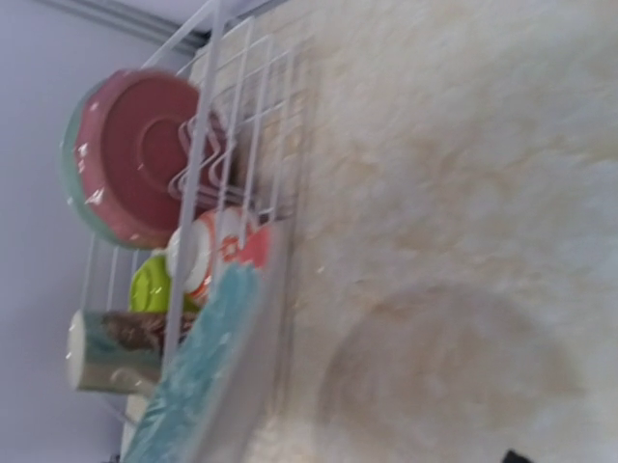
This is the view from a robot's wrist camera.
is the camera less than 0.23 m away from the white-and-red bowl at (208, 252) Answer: no
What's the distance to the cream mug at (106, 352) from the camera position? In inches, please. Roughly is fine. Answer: 16 in
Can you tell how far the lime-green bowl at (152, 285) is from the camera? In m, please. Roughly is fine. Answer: 0.53 m
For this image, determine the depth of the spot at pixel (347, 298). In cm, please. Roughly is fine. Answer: 39 cm
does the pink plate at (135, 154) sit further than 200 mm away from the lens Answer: yes
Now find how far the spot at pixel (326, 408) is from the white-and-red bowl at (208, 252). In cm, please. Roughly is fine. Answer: 17 cm
